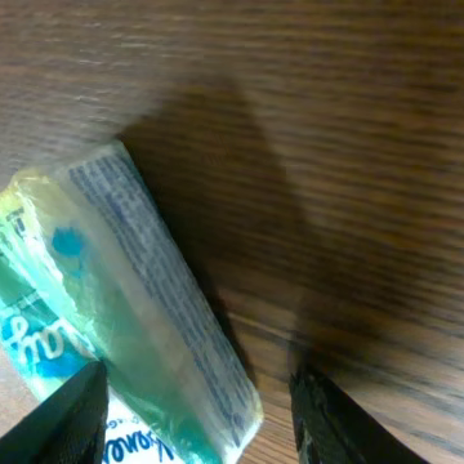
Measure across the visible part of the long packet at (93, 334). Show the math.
Physical size: about 4.5 cm
Endpoints: (20, 374), (194, 281)
Size in the image = sqrt((194 - 20)^2 + (374 - 281)^2) = 197 px
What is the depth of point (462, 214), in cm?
6.7
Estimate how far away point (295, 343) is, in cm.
9.3
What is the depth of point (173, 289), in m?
0.091
